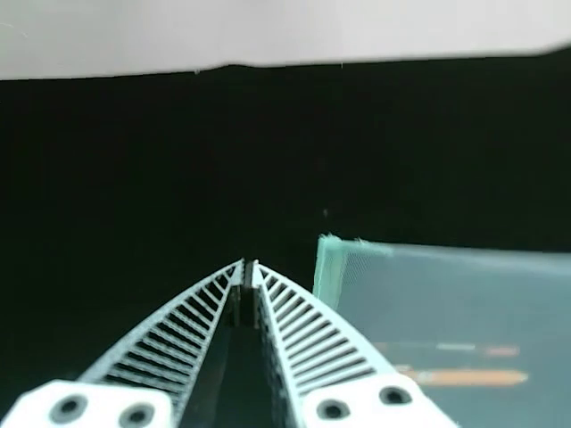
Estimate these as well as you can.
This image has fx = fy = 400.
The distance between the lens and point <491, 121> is 393 mm.
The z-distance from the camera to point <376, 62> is 427 mm.
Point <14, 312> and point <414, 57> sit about 441 mm from each other.
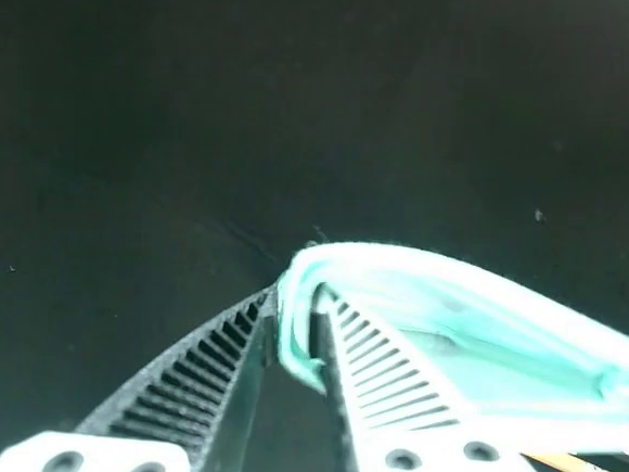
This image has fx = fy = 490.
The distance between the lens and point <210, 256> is 288 mm.
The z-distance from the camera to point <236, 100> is 292 mm.
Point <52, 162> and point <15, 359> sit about 115 mm from each other.
